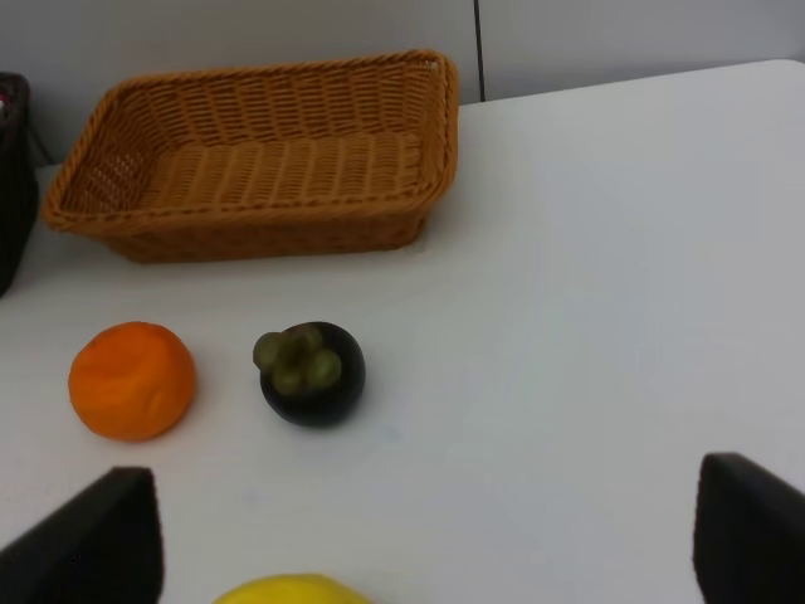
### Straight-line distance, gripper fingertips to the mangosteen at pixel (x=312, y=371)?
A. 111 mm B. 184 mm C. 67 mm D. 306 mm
D

